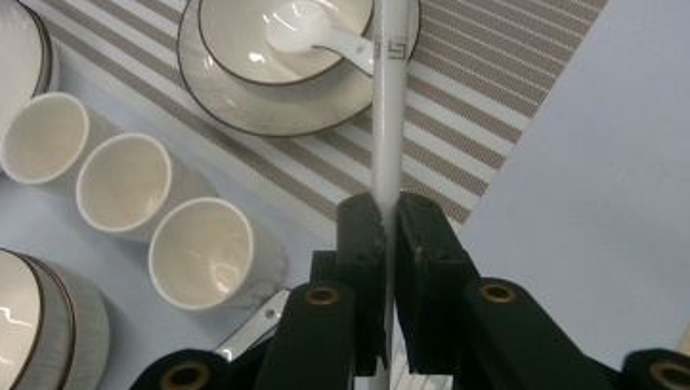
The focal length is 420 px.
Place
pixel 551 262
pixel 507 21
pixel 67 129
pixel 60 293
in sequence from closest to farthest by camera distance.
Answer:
pixel 60 293 < pixel 551 262 < pixel 67 129 < pixel 507 21

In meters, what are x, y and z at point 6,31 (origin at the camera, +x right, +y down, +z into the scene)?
(-0.295, -0.142, 0.360)

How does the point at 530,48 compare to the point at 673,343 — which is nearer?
the point at 673,343

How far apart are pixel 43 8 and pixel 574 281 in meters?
0.503

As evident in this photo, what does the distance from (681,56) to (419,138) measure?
0.189m

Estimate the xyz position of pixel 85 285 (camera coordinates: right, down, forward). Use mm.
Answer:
(-163, 57, 258)

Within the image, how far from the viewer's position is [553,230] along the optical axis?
268 mm

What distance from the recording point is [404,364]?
25.2 cm

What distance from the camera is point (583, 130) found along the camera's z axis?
28.3 centimetres

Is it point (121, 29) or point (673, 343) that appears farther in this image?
point (121, 29)

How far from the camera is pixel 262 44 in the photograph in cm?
29.9

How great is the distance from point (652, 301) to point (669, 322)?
14 millimetres

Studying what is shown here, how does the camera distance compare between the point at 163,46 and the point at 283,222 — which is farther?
the point at 163,46

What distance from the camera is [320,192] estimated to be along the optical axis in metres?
0.298

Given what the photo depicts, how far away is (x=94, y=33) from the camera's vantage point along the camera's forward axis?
0.371m

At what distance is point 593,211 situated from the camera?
0.877ft

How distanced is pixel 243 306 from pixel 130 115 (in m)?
0.195

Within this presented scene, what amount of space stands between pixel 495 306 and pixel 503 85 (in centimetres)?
26.9

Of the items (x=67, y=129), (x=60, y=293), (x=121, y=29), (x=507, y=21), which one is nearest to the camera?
(x=60, y=293)

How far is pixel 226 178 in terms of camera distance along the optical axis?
31.2 centimetres

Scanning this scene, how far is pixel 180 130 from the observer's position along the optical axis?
12.97 inches

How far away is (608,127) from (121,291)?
1.187 ft

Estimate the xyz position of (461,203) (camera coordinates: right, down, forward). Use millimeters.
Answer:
(79, 6, 281)
